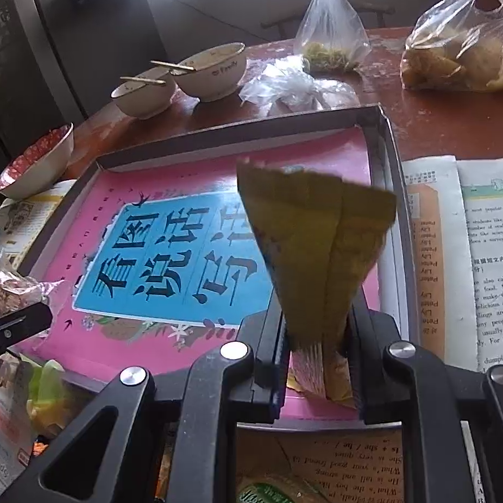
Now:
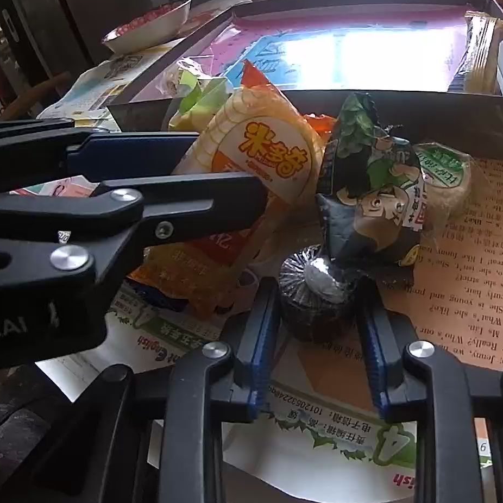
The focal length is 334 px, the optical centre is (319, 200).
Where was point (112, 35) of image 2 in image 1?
[4, 176]
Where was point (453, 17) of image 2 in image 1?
[337, 151]
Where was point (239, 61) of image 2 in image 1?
[96, 258]
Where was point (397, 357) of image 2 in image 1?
on the gripper
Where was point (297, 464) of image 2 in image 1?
out of view
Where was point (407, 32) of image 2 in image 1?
hidden
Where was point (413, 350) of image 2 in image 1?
on the gripper
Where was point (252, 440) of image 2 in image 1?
out of view
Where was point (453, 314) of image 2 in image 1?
out of view
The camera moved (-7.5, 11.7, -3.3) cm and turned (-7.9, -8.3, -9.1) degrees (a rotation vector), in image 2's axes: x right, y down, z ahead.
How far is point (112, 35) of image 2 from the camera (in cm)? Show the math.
In image 1: (4, 176)
Lens distortion: too large to triangulate
Depth ≈ 45.4 cm
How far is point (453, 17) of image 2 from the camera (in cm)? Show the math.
In image 1: (337, 151)
Lens distortion: too large to triangulate
Depth ≈ 27.6 cm
